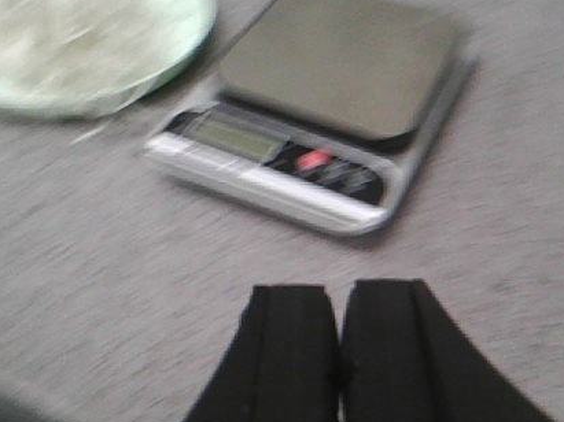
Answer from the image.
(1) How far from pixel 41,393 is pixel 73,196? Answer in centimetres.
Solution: 11.8 centimetres
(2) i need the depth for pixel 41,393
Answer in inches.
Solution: 12.4 inches
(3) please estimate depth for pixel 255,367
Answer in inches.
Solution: 3.5 inches
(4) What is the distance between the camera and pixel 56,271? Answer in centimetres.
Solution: 35.8 centimetres
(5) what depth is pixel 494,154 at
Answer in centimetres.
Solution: 41.8 centimetres
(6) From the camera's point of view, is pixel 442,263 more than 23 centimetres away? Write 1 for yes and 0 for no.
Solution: 1
